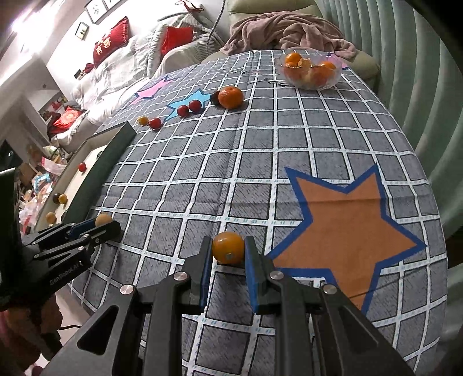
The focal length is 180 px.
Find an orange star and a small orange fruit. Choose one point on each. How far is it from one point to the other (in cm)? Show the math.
Orange star: at (347, 226), depth ~ 11.8 cm
Small orange fruit: at (228, 247), depth ~ 10.9 cm
Offset across the image ~ 9.6 cm
Depth offset = 11.8 - 10.9 = 0.9 cm
Distance = sqrt(offset across the image**2 + depth offset**2) = sqrt(9.6**2 + 0.9**2) = 9.6 cm
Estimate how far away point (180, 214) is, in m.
0.169
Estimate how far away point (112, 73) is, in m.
1.368
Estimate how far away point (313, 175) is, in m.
0.153
